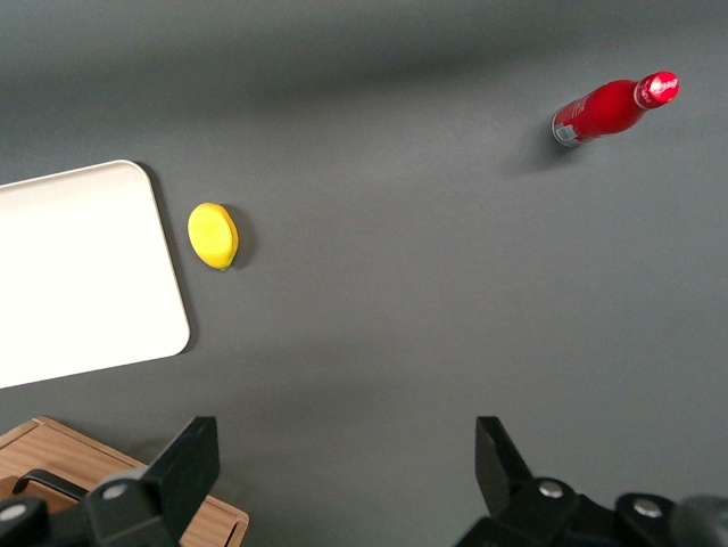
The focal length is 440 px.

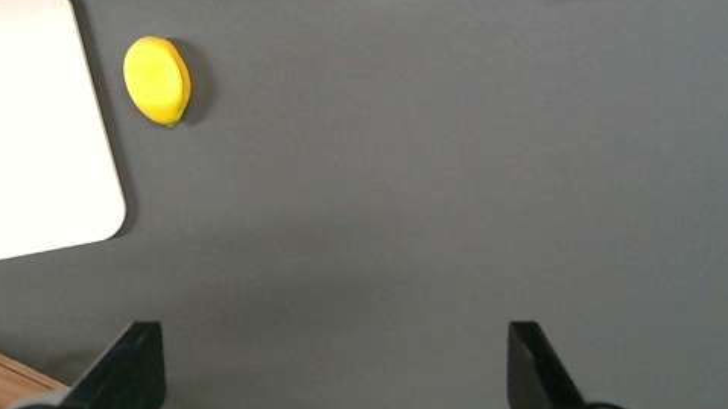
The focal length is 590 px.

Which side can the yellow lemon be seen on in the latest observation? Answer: Left.
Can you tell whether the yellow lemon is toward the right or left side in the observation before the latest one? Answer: Left.
